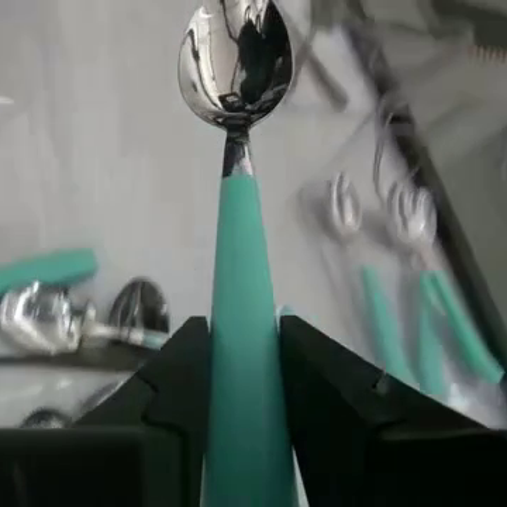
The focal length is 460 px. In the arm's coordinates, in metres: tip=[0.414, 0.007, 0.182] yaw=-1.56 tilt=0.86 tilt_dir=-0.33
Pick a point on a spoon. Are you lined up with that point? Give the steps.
Spoon: pixel (237, 58)
Going straight down, the gripper lands at: (242, 333)
Error right in the image ≈ -0.001 m
Error up in the image ≈ 0.086 m
Image right, in the arm's axes = (cos(yaw), sin(yaw)) = (cos(-1.56), sin(-1.56)) = (0.011, -1.000)
Image up, in the arm's axes = (-sin(yaw), cos(yaw)) = (1.000, 0.011)
Move = error right × image right + error up × image up = -0.001 × (0.011, -1.000) + 0.086 × (1.000, 0.011) = (0.086, 0.002) m
Target = tip + move = (0.414, 0.007) + (0.086, 0.002) = (0.500, 0.009) m
Distance to move = √(0.086² + 0.002²) = 0.086 m
Lined up (within 0.02 m)? 0.086 ≥ 0.02, so no
